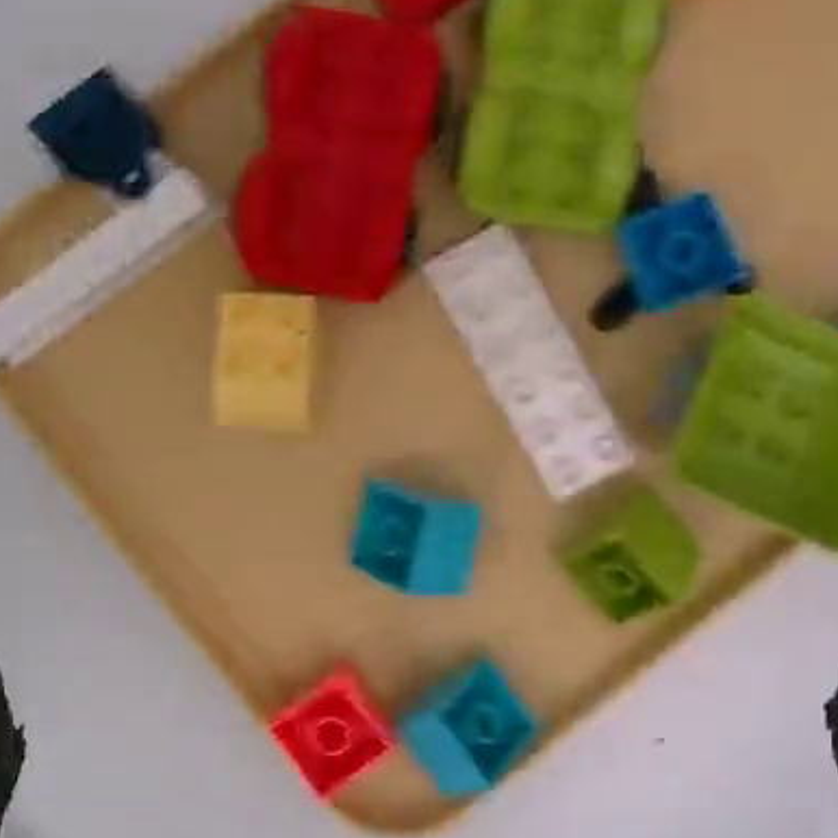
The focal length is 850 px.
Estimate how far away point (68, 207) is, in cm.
30.1
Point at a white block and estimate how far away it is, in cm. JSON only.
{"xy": [79, 272], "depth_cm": 26.6}
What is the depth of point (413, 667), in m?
0.310
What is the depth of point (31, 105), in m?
0.310
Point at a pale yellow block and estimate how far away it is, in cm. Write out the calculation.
Location: (268, 361)
Edge pixels: (263, 430), (271, 293)
Span in pixels = sqrt((271 - 263)^2 + (430 - 293)^2) = 137 px
Physical span ≈ 4.7 cm
Depth = focal length * physical span / span in pixels = 850 * 4.7 / 137 = 29.2 cm
